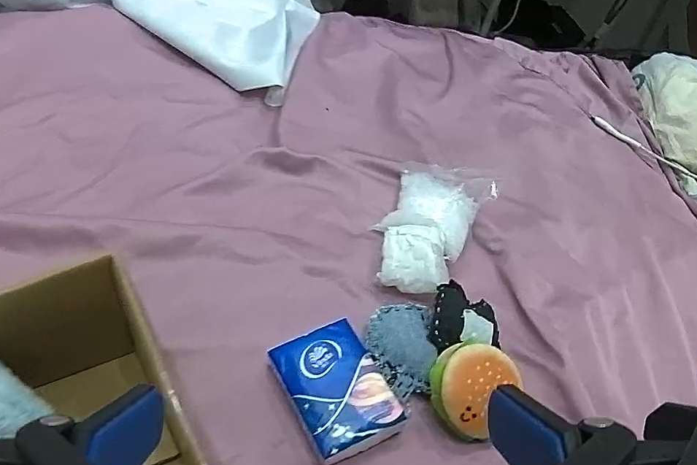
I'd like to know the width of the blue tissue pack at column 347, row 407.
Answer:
Approximately 5.2 cm
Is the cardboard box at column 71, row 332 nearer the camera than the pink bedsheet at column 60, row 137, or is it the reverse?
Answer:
The cardboard box
